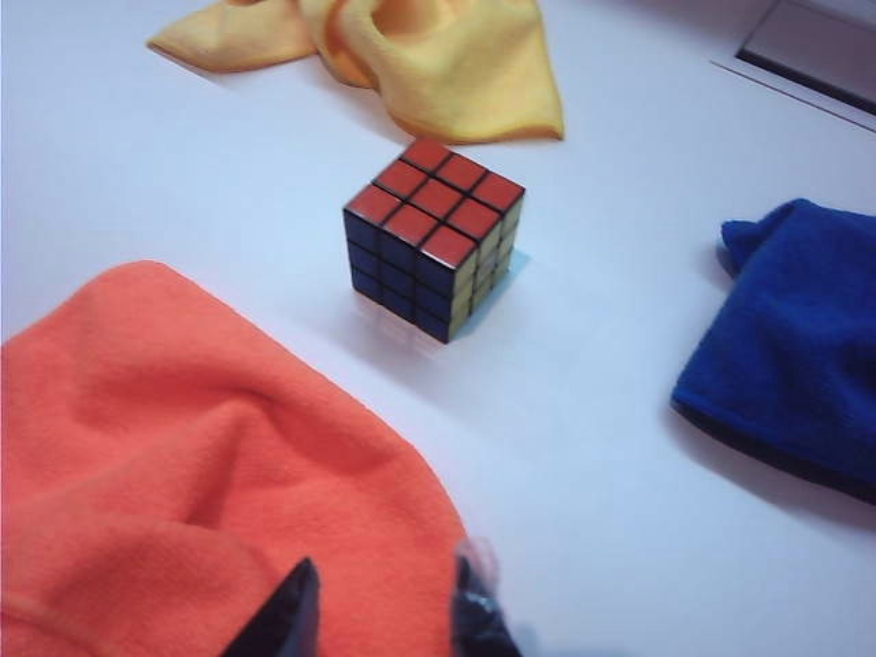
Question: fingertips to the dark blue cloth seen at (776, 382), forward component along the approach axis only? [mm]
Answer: 139 mm more.

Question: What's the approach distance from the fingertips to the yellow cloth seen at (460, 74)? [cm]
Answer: 32.8 cm ahead.

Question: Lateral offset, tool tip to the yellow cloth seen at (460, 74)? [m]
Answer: Should be 0.011 m right.

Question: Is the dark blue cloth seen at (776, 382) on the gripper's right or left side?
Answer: Should be right.

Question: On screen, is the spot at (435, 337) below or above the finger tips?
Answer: The spot at (435, 337) appears above the finger tips in the image.

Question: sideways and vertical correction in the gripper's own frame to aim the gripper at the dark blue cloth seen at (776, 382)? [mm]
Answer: It's 136 mm right and 66 mm down.

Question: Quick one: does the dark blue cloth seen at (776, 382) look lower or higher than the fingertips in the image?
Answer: In the image, the dark blue cloth seen at (776, 382) appears higher than the fingertips.

